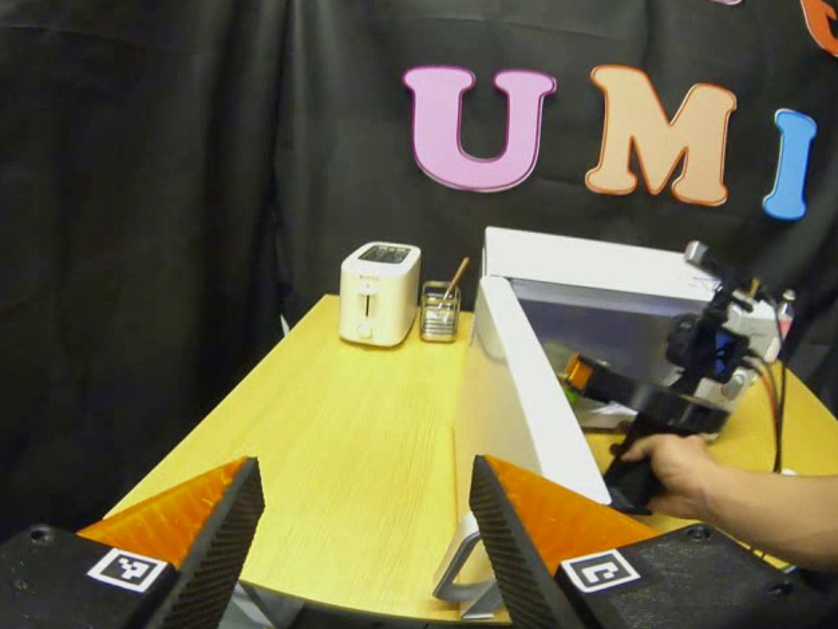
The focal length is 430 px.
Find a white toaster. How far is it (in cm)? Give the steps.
Location: (379, 271)
Edge pixels: (340, 292), (416, 295)
Size in pixels = sqrt((416 - 340)^2 + (295 - 292)^2) = 76 px
Actual size ≈ 12.8 cm
Distance = focal length * actual size / size in pixels = 430 * 12.8 / 76 = 72.4 cm
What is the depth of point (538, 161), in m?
0.782
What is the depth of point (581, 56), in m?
0.681
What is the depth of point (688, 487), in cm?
20.7
